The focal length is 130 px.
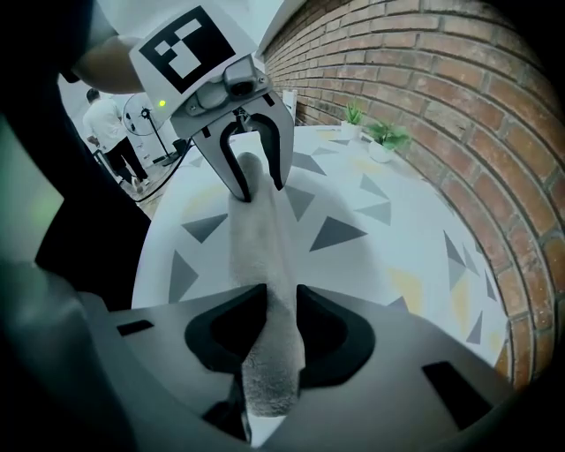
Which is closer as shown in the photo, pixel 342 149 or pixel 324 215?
pixel 324 215

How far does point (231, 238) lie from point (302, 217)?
3.67 inches

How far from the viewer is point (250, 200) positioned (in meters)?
0.165

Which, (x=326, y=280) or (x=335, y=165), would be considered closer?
(x=326, y=280)

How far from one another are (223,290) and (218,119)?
0.171m

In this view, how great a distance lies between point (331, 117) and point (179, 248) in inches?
29.50

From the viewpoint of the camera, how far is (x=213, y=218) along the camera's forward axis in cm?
18.0

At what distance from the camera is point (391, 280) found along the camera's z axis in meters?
0.121

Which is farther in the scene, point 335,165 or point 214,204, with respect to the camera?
point 335,165

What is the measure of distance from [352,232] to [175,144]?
2.894m

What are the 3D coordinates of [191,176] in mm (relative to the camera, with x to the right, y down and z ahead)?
(-208, -104, 253)

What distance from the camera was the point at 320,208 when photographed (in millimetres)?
185

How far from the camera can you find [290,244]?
153 mm

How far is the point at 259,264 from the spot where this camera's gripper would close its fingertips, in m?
0.028

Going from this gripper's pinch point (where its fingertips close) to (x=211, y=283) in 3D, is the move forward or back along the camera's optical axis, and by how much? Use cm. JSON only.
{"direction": "forward", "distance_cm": 2.0}

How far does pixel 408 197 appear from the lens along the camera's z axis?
7.83 inches

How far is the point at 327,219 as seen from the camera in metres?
0.174

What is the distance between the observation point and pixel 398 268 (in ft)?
0.421

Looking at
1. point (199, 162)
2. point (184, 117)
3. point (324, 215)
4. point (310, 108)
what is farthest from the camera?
point (310, 108)

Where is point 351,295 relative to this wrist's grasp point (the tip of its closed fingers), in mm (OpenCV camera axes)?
(75, 20, 11)

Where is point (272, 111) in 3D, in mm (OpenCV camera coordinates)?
(-13, -114, 113)

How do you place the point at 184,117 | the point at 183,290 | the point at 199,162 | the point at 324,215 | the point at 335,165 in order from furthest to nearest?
1. the point at 199,162
2. the point at 335,165
3. the point at 324,215
4. the point at 183,290
5. the point at 184,117

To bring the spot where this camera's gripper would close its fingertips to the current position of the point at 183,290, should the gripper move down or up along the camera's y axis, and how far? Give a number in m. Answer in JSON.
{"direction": "down", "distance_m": 0.024}

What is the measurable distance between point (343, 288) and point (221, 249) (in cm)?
14.5

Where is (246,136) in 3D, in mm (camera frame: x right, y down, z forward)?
(-120, -273, 370)

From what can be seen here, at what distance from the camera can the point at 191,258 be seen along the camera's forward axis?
14.4 centimetres
